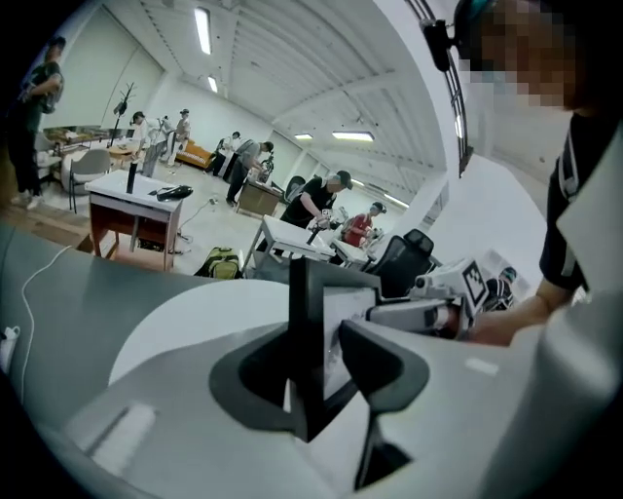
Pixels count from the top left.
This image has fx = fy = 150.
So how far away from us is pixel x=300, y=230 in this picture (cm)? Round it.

Roughly 151 cm

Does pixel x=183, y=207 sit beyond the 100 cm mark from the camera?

Yes

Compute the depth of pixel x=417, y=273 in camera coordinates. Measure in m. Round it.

Roughly 1.36 m

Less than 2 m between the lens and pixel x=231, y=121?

No

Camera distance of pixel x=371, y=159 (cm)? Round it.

Roughly 320 cm

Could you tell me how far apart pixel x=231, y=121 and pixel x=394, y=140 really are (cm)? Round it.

Roughly 506 cm

